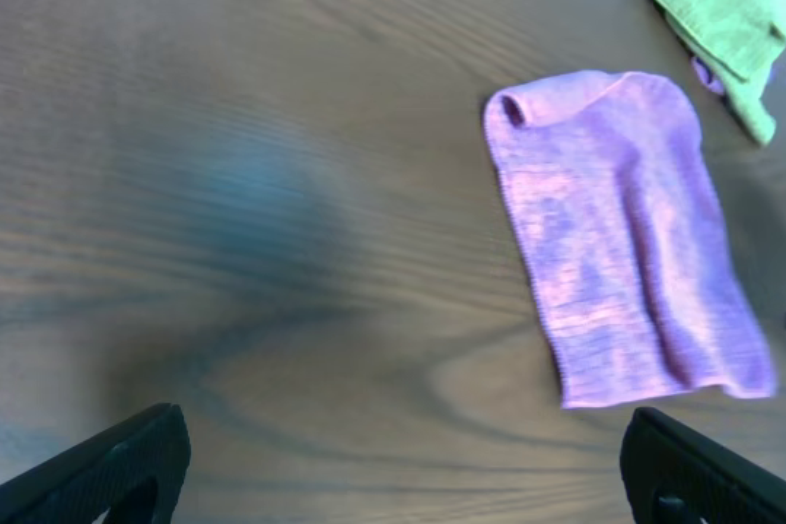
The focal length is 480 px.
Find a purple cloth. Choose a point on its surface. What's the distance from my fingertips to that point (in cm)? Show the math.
Where the fingertips would meet: at (395, 430), depth ≈ 9.5 cm
Purple cloth: at (592, 132), depth ≈ 38.9 cm
Forward = object depth - fingertip depth = 38.9 - 9.5 = 29.4 cm
Right of the fingertips ≈ 16.0 cm
Down from the fingertips ≈ -14.1 cm
Total distance = √(forward² + right² + down²) = √(29.4² + 16.0² + (-14.1)²) = 36.3 cm
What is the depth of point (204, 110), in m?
0.238
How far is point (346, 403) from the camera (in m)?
0.225
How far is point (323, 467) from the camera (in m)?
0.211
